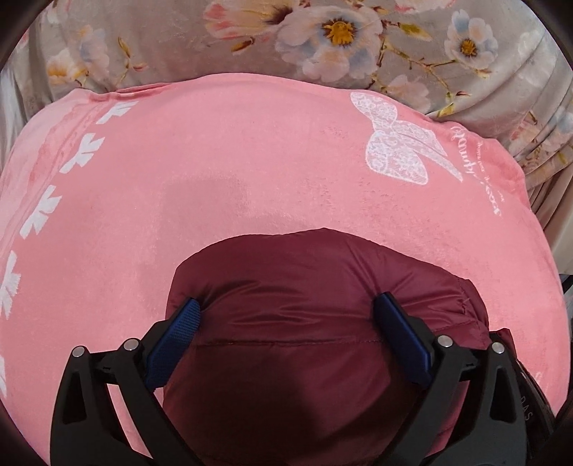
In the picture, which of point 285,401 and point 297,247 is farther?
point 297,247

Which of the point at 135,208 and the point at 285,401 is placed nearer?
the point at 285,401

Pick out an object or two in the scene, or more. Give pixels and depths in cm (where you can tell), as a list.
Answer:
- pink blanket (214,171): 25.0 cm
- dark red padded jacket (323,265): 11.0 cm
- grey floral sheet (251,36)

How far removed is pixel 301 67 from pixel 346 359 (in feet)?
1.65

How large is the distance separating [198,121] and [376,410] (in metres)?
0.39

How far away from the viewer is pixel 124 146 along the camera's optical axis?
10.90 inches

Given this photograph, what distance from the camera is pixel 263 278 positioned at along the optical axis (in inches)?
4.20

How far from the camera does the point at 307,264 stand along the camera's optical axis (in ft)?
0.36

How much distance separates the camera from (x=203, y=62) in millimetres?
345

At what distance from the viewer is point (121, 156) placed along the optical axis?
26.4cm

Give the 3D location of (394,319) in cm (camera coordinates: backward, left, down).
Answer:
(-9.0, -5.1, 4.2)

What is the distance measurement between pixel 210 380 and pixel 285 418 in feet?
0.13

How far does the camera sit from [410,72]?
1.090ft

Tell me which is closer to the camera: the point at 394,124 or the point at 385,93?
the point at 394,124

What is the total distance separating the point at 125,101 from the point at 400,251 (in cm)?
62.9

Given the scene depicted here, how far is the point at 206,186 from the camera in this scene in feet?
0.78

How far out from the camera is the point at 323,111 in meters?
0.34

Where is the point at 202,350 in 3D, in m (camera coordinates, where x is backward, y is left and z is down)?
(-0.096, 0.043, 0.061)
